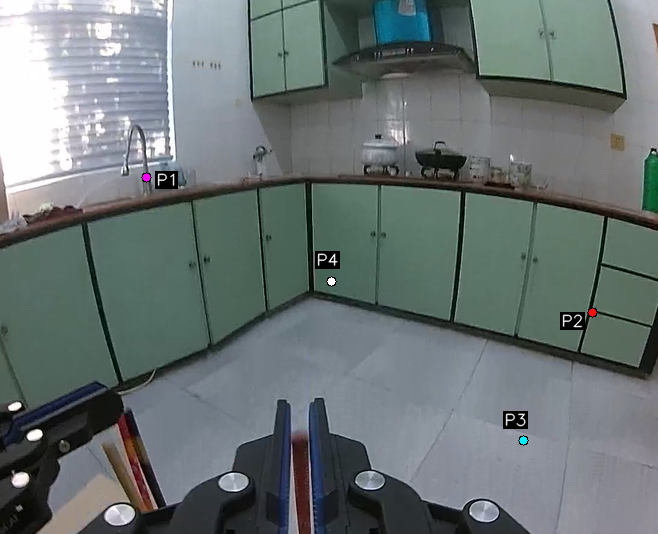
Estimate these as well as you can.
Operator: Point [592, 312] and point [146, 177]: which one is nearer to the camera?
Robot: Point [592, 312] is closer to the camera.
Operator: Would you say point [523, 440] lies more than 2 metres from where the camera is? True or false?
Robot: false
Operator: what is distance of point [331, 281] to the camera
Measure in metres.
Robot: Depth: 2.31 metres.
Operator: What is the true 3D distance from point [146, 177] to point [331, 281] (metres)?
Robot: Roughly 1.26 metres.
